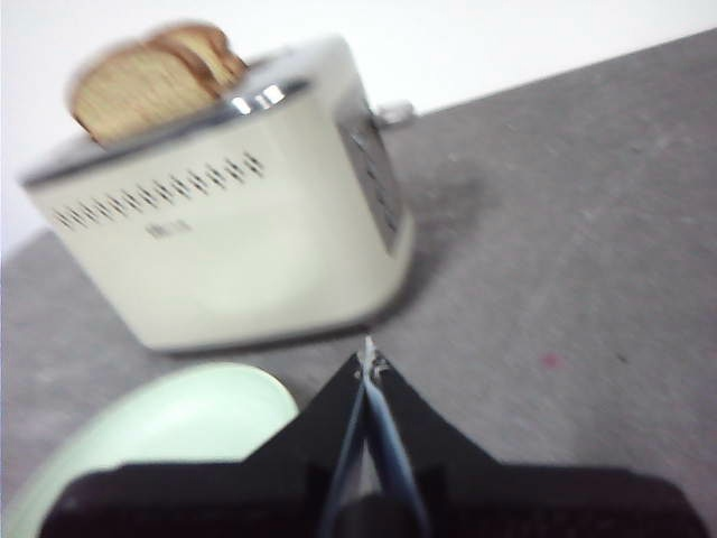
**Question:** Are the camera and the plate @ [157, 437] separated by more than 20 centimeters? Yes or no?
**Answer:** Yes

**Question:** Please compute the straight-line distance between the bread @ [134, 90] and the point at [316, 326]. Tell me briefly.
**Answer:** Looks like 19.9 centimeters.

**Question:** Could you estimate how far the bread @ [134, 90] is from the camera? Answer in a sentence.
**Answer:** It's roughly 32.5 centimeters from the lens.

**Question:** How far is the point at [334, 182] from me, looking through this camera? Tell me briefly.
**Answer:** Close to 32.1 centimeters.

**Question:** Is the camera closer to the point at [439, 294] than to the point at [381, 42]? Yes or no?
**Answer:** Yes

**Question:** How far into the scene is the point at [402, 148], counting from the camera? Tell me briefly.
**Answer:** 67.1 centimeters from the camera.

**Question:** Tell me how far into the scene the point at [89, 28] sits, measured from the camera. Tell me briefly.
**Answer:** Roughly 74.9 centimeters.

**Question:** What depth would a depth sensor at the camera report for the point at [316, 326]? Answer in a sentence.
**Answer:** It's 37.4 centimeters away.

